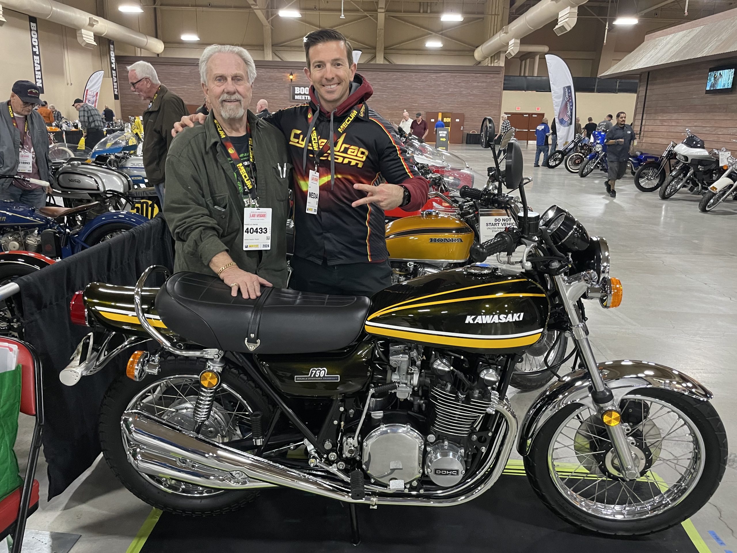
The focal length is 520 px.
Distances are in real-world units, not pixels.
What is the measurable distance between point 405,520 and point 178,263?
1.44 m

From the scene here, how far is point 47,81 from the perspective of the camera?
18.0 metres

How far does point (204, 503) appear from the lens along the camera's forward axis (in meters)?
2.08

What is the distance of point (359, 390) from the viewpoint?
185 centimetres

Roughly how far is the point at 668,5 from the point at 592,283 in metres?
28.2

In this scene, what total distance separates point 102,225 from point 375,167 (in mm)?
3083

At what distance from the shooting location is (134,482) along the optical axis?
6.75 feet

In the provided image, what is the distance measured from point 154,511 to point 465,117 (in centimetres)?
2505

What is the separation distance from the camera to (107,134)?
13.5 m

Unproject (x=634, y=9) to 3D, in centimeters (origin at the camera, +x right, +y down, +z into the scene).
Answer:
(1154, -1156, 2245)

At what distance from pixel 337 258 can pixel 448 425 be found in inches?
33.0

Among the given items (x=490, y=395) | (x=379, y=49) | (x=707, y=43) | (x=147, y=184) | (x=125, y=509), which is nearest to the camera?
(x=490, y=395)

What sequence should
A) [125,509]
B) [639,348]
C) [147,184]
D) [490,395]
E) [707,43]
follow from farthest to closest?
[707,43] > [147,184] > [639,348] > [125,509] > [490,395]

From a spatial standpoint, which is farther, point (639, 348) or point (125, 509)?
point (639, 348)

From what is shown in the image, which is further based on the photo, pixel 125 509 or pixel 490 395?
pixel 125 509

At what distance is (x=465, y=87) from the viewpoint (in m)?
24.4

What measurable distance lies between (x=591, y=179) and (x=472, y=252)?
44.4 ft

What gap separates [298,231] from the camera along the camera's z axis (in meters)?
2.30

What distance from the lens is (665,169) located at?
510 inches

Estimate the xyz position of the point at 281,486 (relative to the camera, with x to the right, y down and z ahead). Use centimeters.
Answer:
(-35, 83, 206)

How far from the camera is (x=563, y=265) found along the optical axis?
1808 mm

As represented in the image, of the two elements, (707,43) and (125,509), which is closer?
(125,509)

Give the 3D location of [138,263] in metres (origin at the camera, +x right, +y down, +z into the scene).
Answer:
(-1.26, -0.07, 2.84)
